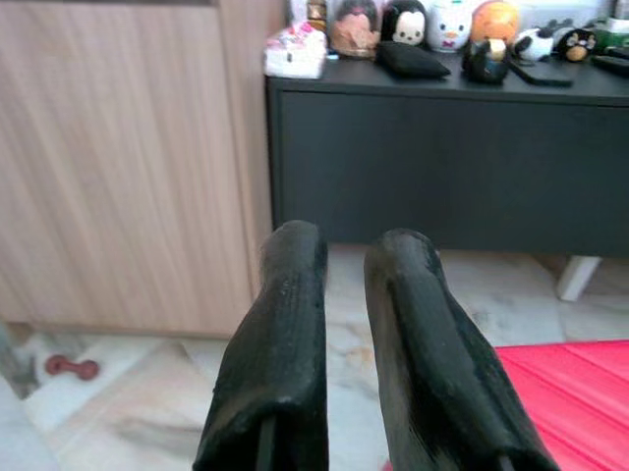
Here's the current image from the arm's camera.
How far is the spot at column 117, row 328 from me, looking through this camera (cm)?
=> 83.9 centimeters
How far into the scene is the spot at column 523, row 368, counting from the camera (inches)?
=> 14.8 inches
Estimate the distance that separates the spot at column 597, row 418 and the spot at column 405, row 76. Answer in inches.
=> 23.6 inches
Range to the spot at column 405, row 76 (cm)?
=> 73.2 centimeters
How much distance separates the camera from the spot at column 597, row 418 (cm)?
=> 33.6 centimeters
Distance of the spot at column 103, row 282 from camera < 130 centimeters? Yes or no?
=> Yes
